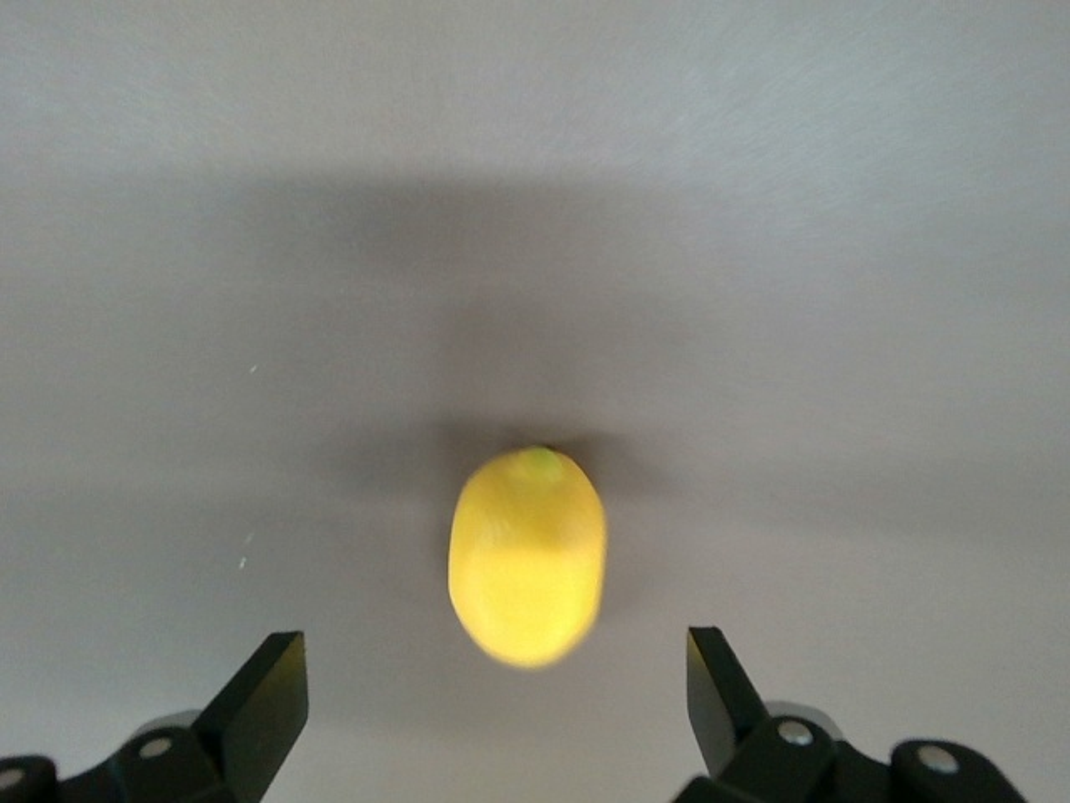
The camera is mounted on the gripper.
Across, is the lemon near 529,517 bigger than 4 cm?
yes

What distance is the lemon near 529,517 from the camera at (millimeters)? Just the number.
230

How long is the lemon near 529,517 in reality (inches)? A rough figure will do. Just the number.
3

